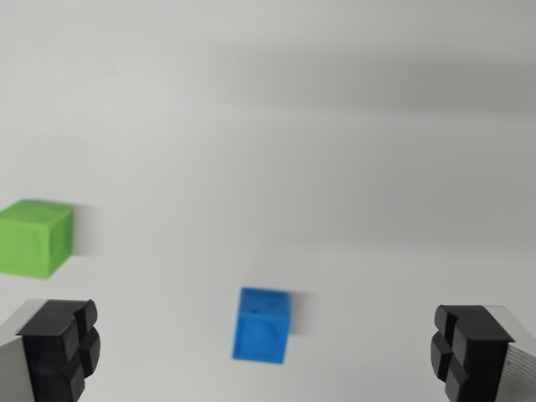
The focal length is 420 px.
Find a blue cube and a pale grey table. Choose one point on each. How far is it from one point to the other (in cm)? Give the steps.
Blue cube: pixel (263, 326), depth ~ 42.3 cm
Pale grey table: pixel (335, 151), depth ~ 42.6 cm
Difference in the image plane ~ 18.9 cm
Depth difference = 42.6 - 42.3 = 0.3 cm
Distance = sqrt(difference in the image plane**2 + depth difference**2) = sqrt(18.9**2 + 0.3**2) = 18.9 cm
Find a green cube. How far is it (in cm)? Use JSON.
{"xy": [35, 238], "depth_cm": 39.0}
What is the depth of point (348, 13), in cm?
38.9
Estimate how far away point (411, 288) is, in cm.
47.3
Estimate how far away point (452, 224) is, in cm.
45.2
